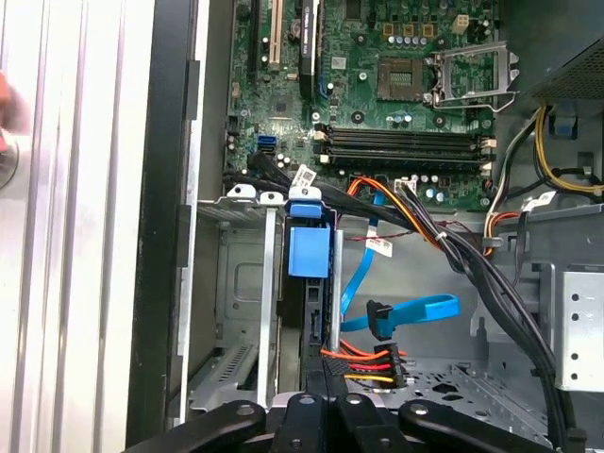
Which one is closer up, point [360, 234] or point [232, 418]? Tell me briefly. Weighing point [360, 234] against point [232, 418] for camera distance, the nearer is point [232, 418].
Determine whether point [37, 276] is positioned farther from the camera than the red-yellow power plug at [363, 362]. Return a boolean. True
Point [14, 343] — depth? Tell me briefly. In this image, the depth of point [14, 343] is roughly 14 in.
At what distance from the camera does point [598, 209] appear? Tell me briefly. The distance between the lens and point [598, 209] is 8 in.
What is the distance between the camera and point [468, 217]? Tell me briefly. Point [468, 217] lies at roughly 14 in from the camera.
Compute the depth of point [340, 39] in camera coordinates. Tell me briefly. Point [340, 39] appears at a camera distance of 14 in.
